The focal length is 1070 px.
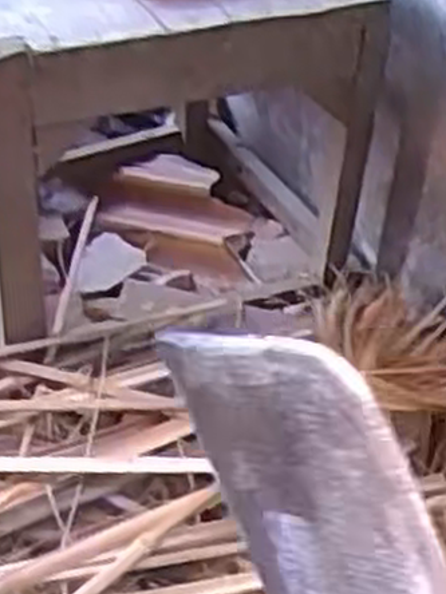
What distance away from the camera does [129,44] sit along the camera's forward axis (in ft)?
3.511

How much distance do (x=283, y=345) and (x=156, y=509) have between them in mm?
886

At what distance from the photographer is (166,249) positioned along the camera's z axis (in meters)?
1.604

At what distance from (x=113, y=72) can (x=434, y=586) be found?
918mm

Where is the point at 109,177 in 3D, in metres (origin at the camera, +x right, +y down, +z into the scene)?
(-0.175, -0.184, 1.703)

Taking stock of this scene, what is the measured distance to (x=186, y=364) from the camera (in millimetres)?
230

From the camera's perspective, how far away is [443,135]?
4.079ft

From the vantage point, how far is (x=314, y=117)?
155.8cm

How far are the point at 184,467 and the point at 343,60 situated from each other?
0.459 m

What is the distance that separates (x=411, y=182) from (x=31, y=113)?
506mm

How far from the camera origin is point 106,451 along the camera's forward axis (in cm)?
113.0

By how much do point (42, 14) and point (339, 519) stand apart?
0.947m

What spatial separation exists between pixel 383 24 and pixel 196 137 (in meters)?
0.611

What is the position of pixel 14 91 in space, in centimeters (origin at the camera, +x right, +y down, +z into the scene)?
(-19.6, -19.3, 105.0)

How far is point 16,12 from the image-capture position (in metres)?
1.092

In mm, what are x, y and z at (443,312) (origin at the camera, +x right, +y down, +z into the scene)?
(259, 18, 1246)

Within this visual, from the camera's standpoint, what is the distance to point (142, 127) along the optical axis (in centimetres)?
172.7

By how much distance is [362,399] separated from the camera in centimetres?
22.8
